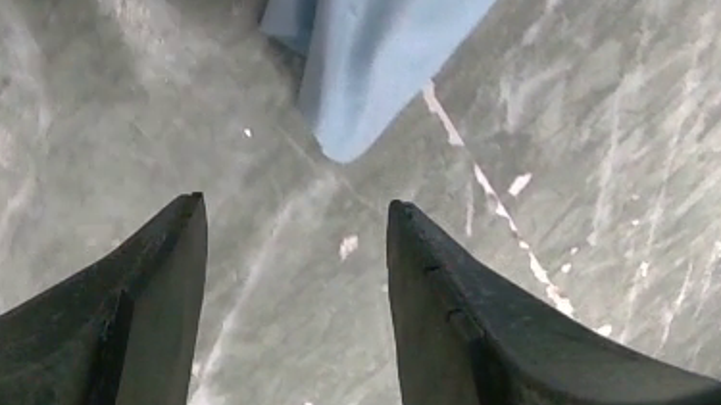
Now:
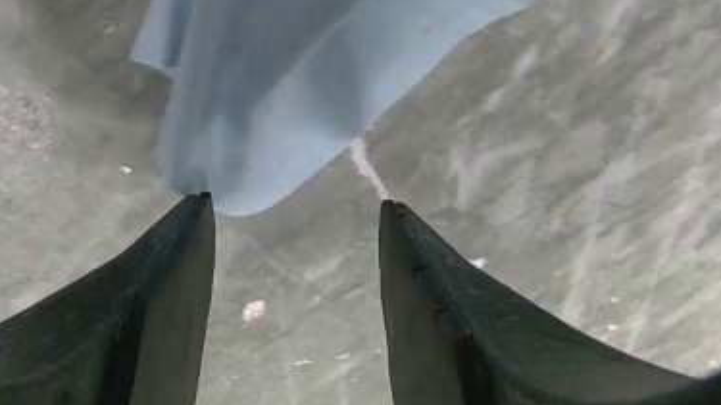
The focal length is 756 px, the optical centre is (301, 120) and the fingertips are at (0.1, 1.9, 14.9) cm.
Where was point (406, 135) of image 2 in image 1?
[465, 72]
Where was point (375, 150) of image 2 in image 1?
[442, 88]
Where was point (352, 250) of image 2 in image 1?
[426, 180]
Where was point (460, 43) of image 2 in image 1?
out of view
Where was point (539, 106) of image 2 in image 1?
[567, 34]
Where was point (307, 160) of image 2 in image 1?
[392, 105]
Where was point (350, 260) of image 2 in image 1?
[425, 189]
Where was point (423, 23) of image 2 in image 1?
out of view
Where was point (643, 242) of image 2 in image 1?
[654, 142]
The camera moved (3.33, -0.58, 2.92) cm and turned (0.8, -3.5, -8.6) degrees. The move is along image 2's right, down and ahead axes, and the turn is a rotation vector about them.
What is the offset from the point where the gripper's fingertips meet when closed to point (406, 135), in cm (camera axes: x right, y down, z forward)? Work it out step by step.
Match in image 1: (465, 72)
Lens distortion: small
Without the rotation = (465, 72) rotated by (-0.8, 3.5, 8.6) degrees = (518, 111)
Shift in x = 518 − 406 = 112 px
Pixels from centre = 518 − 301 = 217 px
Depth = (focal length × move right − pixels from centre × move ahead) ÷ shift = (756 × 3.33 − 217 × 2.92) ÷ 112 = (2517.48 − 633.64) ÷ 112 = 1883.84 ÷ 112 = 16.8 cm
Right of the camera = (x − centre x) × depth ÷ focal length = (406 − 301) × 16.8 ÷ 756 = 2.3 cm
Down from the camera = (y − centre y) × depth ÷ focal length = (135 − 120) × 16.8 ÷ 756 = 0.3 cm
From the fingertips = (right, down, depth) − fingertips = (2.3, 0.3, 16.8) − (0.1, 1.9, 14.9) = (2.2, -1.6, 1.9) cm
Would closing now pinch that exact spot? no
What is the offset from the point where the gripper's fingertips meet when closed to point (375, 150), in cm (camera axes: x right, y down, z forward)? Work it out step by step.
Match in image 1: (442, 88)
Lens distortion: small
Without the rotation = (442, 88) rotated by (-0.8, 3.5, 8.6) degrees = (493, 123)
Shift in x = 493 − 375 = 118 px
Pixels from centre = 493 − 301 = 192 px
Depth = (focal length × move right − pixels from centre × move ahead) ÷ shift = (756 × 3.33 − 192 × 2.92) ÷ 118 = (2517.48 − 560.64) ÷ 118 = 1956.84 ÷ 118 = 16.6 cm
Right of the camera = (x − centre x) × depth ÷ focal length = (375 − 301) × 16.6 ÷ 756 = 1.6 cm
Down from the camera = (y − centre y) × depth ÷ focal length = (150 − 120) × 16.6 ÷ 756 = 0.7 cm
From the fingertips = (right, down, depth) − fingertips = (1.6, 0.7, 16.6) − (0.1, 1.9, 14.9) = (1.5, -1.2, 1.7) cm
Would closing now pinch that exact spot? no
